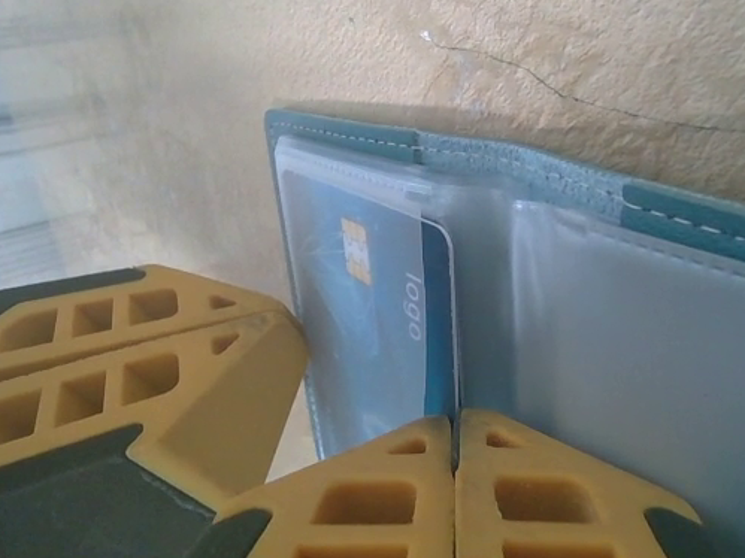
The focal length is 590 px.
> tcp to the blue credit card seen at column 371, row 263 along the approach axis, how far
(Unit: centimetres) Return JSON.
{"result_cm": 1.9}
> Could you work out how far sideways the hand must move to line up with the blue credit card seen at column 371, row 263? (Unit: centimetres) Return JSON. Use signs: + is right.
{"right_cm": -1.5}
> What vertical correction in the tool frame aligns the tool tip with the blue credit card seen at column 371, row 263? (Unit: centimetres) Return JSON. Positive means down.
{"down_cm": -2.1}
